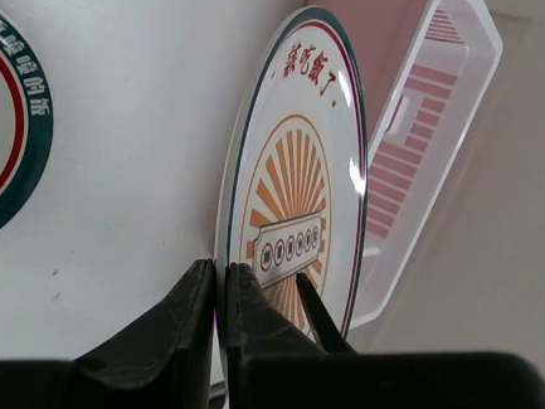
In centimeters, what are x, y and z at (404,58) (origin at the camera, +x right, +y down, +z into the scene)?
(11.9, -13.2, 45.7)

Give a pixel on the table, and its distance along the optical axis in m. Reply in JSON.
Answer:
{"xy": [147, 159], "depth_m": 0.452}

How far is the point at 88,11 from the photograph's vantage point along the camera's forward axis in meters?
0.35

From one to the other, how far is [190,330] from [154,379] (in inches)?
1.16

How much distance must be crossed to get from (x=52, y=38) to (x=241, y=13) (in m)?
0.20

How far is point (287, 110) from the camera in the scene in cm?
18.8

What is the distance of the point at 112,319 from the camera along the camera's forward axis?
503mm

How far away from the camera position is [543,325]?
2.569 ft

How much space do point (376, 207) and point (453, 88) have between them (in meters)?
0.20

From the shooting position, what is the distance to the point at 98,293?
472 millimetres

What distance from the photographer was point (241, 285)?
11.7 cm

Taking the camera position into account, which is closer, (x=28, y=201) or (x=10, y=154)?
(x=10, y=154)

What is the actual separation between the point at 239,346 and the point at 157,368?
0.66 inches

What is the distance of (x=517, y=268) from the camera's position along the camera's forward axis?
2.645 ft

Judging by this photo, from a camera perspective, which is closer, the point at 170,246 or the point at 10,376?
the point at 10,376

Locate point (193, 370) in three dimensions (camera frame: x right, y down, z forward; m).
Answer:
(-0.014, 0.030, 0.086)

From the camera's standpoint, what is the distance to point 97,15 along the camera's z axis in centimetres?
35.3

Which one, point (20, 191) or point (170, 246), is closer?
point (20, 191)
